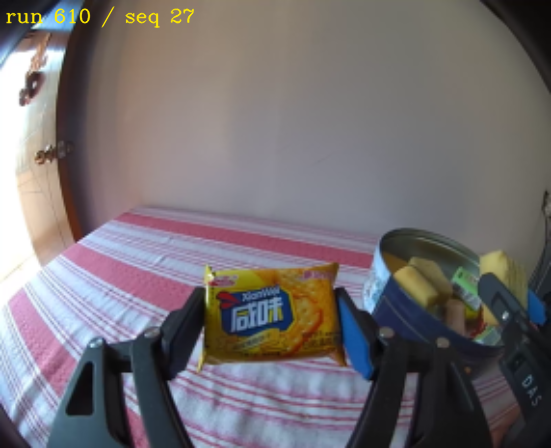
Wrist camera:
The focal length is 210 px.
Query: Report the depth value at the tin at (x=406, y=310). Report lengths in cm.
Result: 16.1
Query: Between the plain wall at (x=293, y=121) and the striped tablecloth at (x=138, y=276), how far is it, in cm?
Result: 36.7
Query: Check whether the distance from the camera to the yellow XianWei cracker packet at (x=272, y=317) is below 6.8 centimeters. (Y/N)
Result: N
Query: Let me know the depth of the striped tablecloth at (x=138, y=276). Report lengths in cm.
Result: 23.4
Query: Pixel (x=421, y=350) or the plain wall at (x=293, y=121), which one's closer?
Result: pixel (x=421, y=350)
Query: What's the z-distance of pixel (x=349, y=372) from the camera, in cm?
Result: 14.8
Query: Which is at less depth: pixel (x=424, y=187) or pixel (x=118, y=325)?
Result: pixel (x=118, y=325)
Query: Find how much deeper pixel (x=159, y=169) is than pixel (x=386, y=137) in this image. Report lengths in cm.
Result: 12.0
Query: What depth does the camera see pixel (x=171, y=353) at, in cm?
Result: 6.3
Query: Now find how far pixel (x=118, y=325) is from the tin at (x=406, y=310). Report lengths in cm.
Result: 28.2
